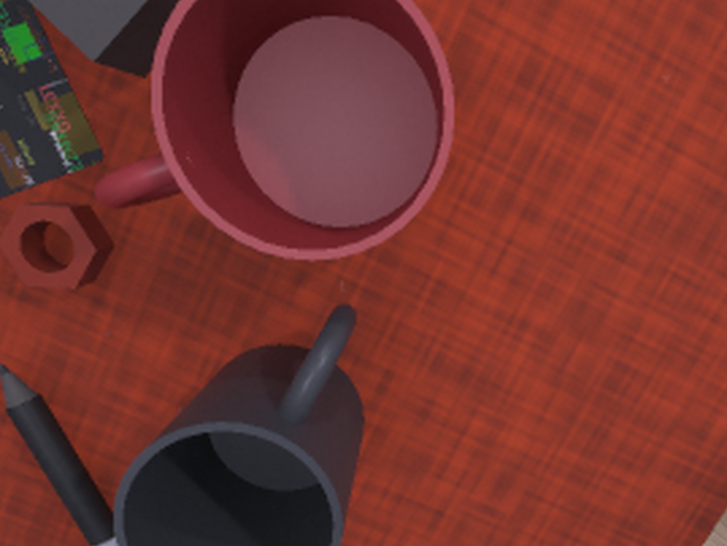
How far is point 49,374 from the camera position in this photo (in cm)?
30.6

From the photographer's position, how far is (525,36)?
10.46 inches

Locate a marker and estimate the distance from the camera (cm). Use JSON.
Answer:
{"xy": [60, 463], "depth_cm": 29.9}

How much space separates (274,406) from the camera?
0.735 feet

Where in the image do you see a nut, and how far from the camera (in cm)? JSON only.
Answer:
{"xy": [36, 255], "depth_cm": 28.9}

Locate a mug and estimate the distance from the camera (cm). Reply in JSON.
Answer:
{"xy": [241, 490], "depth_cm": 29.4}

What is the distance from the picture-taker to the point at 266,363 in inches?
10.50

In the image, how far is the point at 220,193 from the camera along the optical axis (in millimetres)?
227
